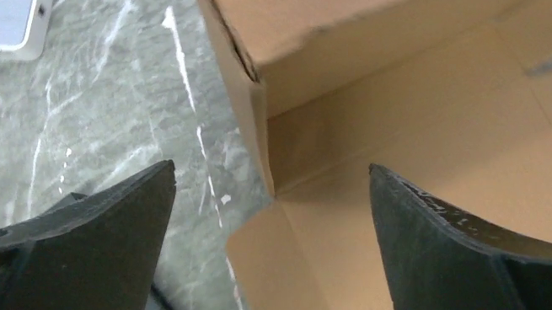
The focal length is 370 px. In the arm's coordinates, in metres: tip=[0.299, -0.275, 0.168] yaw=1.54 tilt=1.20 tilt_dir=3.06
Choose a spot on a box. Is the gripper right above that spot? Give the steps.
Box: pixel (524, 139)
Spot straight below the gripper: (253, 205)
Error right in the picture ~ 0.242 m
Error up in the picture ~ 0.064 m
Picture right, in the arm's axes = (cos(yaw), sin(yaw)) = (cos(1.54), sin(1.54)) = (0.031, 1.000)
Picture up, in the arm's axes = (-sin(yaw), cos(yaw)) = (-1.000, 0.031)
Move = error right * picture right + error up * picture up = 0.242 * (0.031, 1.000) + 0.064 * (-1.000, 0.031) = (-0.056, 0.244) m
New position = tip + move = (0.299, -0.275) + (-0.056, 0.244) = (0.243, -0.031) m
Distance to move = sqrt((-0.056)**2 + 0.244**2) = 0.250 m
Lined up (within 0.02 m)? 0.250 >= 0.02, so no
